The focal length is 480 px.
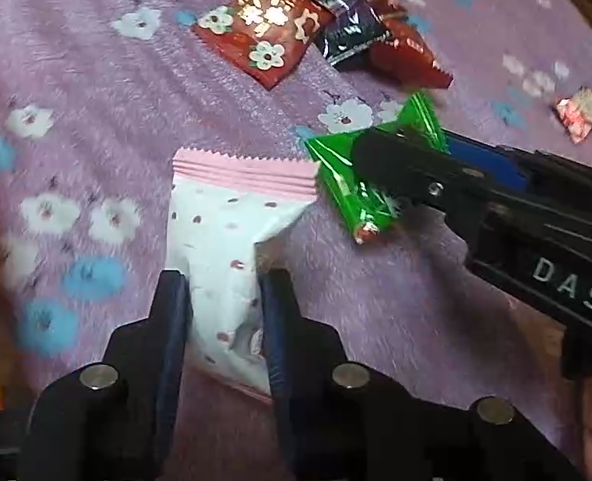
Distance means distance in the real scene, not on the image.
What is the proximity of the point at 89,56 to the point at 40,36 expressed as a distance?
30 mm

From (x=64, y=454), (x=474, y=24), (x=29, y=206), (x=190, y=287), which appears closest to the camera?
(x=64, y=454)

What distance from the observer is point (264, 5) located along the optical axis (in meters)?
0.236

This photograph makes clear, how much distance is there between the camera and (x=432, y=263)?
0.208 metres

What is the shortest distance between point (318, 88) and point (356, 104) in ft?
0.071

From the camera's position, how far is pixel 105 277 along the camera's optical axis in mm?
154

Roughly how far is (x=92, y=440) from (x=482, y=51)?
0.364 metres

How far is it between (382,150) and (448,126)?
0.118 m

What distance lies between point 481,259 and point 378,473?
0.224ft

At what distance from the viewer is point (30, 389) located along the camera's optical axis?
0.410ft

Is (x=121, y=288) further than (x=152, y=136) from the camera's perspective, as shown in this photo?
No

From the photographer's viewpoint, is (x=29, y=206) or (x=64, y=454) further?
(x=29, y=206)

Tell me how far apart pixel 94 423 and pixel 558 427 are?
203 millimetres

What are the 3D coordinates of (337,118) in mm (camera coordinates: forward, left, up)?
(232, -21, 60)

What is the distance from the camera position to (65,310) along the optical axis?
0.468ft

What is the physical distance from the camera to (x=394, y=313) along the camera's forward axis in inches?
7.40

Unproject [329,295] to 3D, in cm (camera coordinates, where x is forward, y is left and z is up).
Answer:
(18.3, -1.3, -2.1)

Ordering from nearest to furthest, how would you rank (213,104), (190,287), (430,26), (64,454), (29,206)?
(64,454)
(190,287)
(29,206)
(213,104)
(430,26)

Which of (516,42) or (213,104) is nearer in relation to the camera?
(213,104)

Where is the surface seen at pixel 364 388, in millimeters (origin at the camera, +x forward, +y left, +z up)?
(81, -12, -26)

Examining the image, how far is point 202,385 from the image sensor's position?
14.8 cm

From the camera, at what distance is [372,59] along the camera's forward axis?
256 millimetres

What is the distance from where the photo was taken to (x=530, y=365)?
0.653 feet
